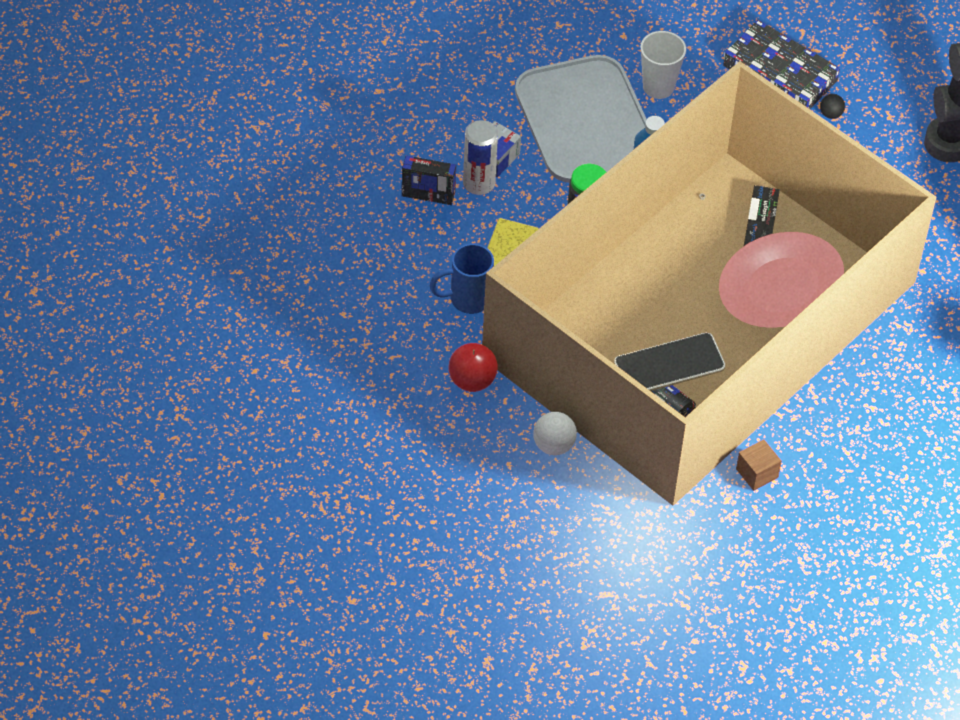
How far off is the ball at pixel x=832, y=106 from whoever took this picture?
approx. 5.06 meters

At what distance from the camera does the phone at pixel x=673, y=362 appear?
approx. 4.69 meters

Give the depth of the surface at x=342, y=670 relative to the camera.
approx. 4.44 meters

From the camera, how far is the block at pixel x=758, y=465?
approx. 4.62 meters

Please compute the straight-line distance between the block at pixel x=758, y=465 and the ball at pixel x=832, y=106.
approx. 0.75 meters

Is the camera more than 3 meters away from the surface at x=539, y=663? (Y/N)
Y

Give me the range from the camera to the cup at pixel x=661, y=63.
approx. 5.11 meters

